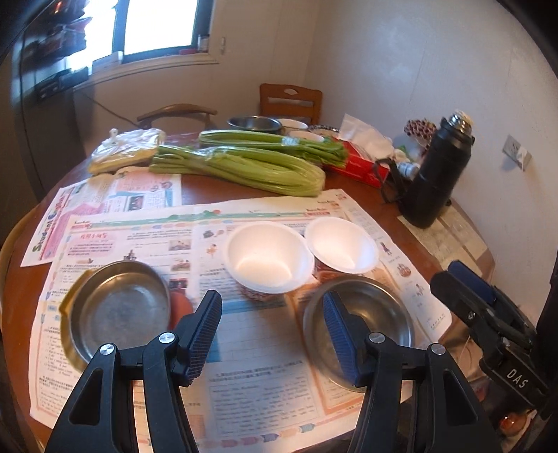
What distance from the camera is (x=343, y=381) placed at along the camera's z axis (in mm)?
161

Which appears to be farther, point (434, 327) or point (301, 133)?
point (301, 133)

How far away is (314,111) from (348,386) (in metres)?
1.426

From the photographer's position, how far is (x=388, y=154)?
0.517 meters

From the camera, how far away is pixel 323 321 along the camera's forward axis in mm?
234

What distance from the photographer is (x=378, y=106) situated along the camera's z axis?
2.901 ft

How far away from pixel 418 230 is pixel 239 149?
0.451 m

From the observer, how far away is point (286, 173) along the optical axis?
41.5 centimetres

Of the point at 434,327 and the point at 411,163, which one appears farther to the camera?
the point at 411,163

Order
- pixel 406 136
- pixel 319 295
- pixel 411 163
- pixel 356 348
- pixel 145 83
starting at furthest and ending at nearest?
pixel 145 83 > pixel 406 136 > pixel 411 163 > pixel 319 295 > pixel 356 348

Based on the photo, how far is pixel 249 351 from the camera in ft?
0.681

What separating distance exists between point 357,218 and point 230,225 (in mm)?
252

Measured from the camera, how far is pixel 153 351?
62 mm

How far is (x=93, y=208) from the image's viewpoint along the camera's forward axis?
0.319 metres

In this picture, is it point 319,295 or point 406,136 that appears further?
point 406,136

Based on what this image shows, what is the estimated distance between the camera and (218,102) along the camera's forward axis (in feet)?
3.895

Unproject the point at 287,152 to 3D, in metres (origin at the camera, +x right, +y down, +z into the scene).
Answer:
(0.020, -0.173, 0.488)

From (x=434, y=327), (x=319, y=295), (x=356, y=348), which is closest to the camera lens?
(x=356, y=348)

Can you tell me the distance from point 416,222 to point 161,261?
527 millimetres

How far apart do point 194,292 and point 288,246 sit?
13.7 cm

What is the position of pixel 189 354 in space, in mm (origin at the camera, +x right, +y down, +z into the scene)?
(-33, 47, 66)

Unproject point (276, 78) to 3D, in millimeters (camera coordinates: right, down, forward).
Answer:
(-12, -1012, 1230)

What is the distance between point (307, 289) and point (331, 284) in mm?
47
